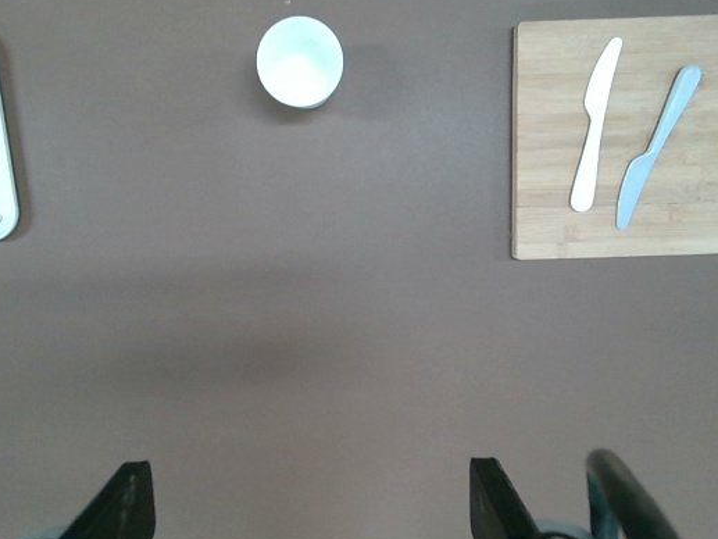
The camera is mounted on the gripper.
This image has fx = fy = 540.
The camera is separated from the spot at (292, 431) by 60.1 centimeters.
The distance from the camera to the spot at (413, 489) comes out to 61.3 centimeters.
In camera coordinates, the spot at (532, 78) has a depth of 54.7 centimeters.
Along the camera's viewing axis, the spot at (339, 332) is 58.7 centimeters out.
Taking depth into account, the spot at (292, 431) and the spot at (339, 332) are 12.6 centimeters apart.
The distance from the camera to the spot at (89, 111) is 55.0 centimeters.
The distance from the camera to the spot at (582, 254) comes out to 57.3 centimeters.
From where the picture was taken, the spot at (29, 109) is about 54.8 centimeters away.
